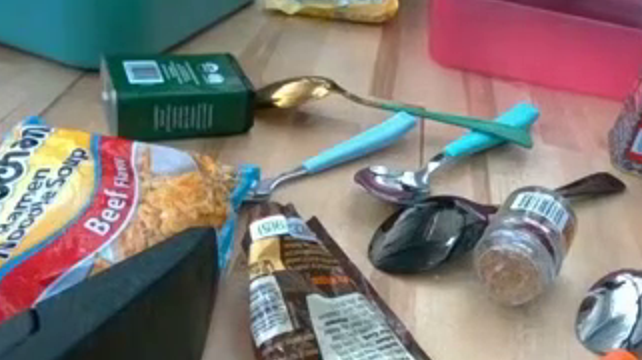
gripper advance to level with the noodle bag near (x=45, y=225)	122 mm.
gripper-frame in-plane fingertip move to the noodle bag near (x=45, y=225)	Left by 141 mm, then down by 59 mm.
